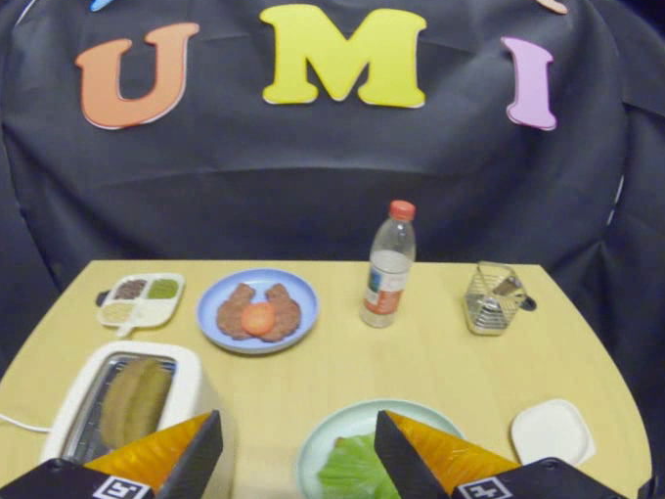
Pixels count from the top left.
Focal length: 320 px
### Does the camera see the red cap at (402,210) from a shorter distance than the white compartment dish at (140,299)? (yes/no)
yes

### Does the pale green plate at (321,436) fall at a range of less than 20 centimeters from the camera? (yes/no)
no

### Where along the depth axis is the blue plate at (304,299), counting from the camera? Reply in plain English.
The depth is 53.9 centimeters.

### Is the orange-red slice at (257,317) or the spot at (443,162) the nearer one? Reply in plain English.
The orange-red slice at (257,317) is closer.

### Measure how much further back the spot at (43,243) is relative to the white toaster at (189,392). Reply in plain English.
That's about 42.8 centimeters.

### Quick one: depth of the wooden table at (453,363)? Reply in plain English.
The depth is 43.5 centimeters.

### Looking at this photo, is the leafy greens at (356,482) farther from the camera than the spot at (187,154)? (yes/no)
no

